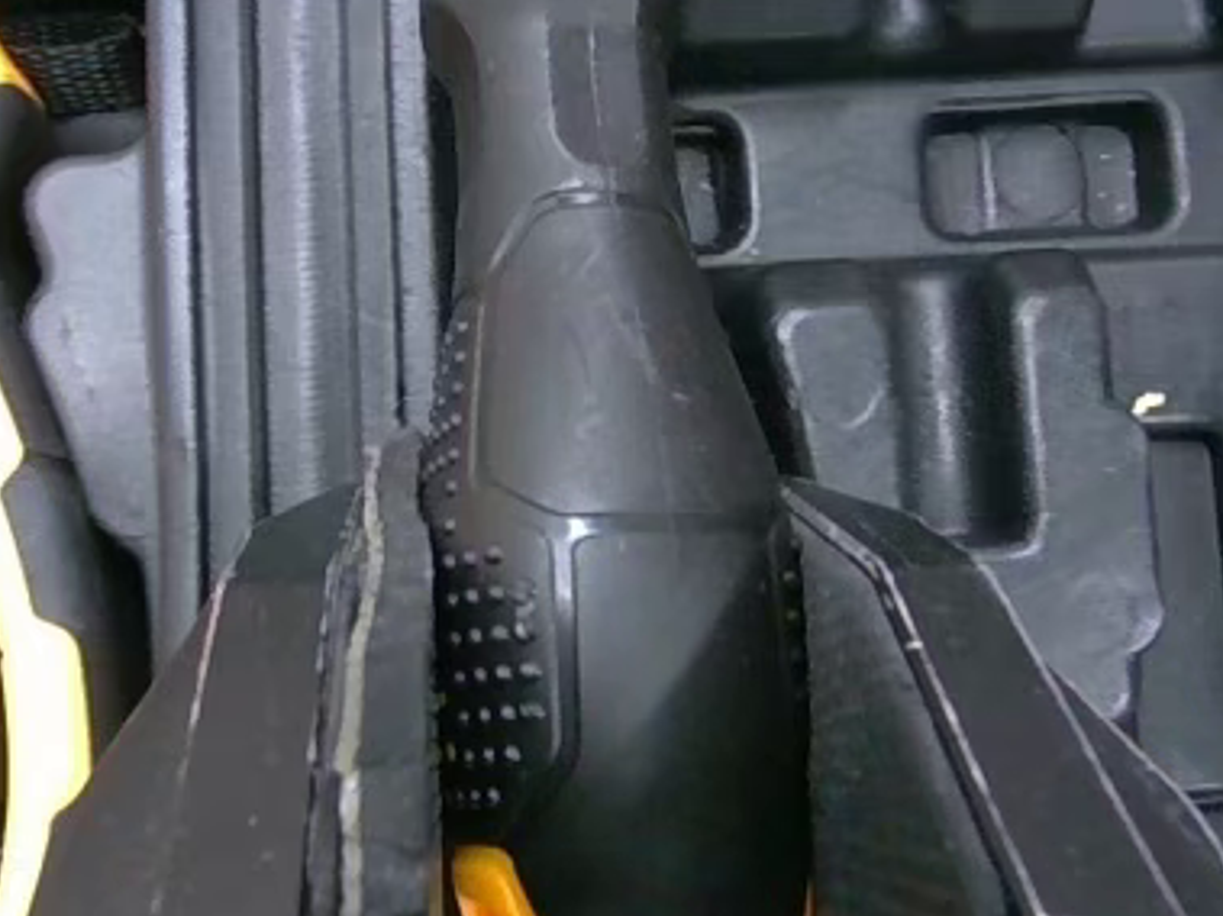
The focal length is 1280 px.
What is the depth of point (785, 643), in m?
0.080
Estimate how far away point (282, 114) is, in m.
0.112
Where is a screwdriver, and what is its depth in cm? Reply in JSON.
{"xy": [617, 588], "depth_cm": 7.7}
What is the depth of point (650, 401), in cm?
8.1
